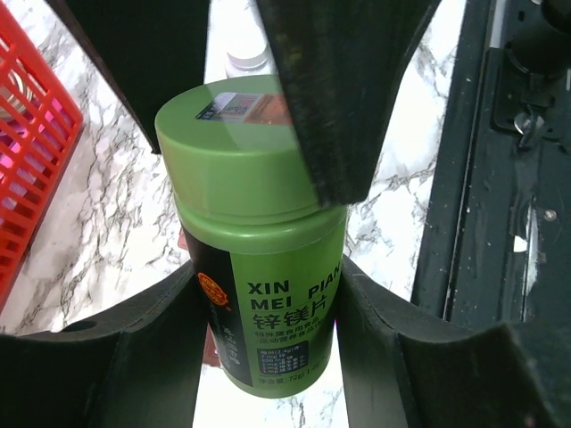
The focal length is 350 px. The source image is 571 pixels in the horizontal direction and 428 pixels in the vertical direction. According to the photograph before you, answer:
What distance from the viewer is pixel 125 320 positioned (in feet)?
0.259

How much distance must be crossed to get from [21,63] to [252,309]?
12.67 inches

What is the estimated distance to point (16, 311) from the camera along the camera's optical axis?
1.060ft

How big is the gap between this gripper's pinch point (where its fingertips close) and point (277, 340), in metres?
0.045

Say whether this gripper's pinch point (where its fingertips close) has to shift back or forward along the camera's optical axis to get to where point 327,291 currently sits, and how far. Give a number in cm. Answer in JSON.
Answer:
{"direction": "back", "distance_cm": 4.1}

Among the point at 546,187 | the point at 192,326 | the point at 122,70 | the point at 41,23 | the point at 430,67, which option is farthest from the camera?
the point at 41,23

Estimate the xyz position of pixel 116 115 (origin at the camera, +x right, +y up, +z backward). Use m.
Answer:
(-0.191, 0.114, -0.386)

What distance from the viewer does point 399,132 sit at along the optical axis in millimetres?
369

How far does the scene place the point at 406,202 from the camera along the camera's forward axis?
34.5 centimetres

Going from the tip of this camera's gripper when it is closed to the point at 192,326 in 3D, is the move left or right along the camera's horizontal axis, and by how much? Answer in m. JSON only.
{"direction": "left", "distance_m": 0.025}

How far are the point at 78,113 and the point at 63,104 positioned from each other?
0.025m

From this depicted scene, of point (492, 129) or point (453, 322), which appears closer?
point (453, 322)

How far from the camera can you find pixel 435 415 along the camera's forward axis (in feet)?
0.174

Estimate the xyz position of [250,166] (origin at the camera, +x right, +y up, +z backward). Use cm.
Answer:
(-0.8, 1.0, -7.0)

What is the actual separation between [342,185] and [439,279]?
29.4 centimetres

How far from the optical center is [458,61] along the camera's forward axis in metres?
0.399

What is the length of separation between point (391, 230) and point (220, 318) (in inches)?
10.20

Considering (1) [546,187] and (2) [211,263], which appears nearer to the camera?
(2) [211,263]

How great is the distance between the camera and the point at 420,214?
0.341 meters

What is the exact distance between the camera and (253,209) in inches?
3.03

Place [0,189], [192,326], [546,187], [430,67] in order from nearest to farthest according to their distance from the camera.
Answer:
1. [192,326]
2. [0,189]
3. [546,187]
4. [430,67]

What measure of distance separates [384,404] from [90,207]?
36.3 centimetres

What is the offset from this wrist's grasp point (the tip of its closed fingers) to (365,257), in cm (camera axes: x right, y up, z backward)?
(7.9, -1.8, -18.0)

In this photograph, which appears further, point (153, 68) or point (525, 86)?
point (525, 86)

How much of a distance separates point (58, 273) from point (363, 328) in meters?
0.345

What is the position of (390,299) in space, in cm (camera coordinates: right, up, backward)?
(2.7, -2.2, -9.3)

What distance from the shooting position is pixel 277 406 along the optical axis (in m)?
0.293
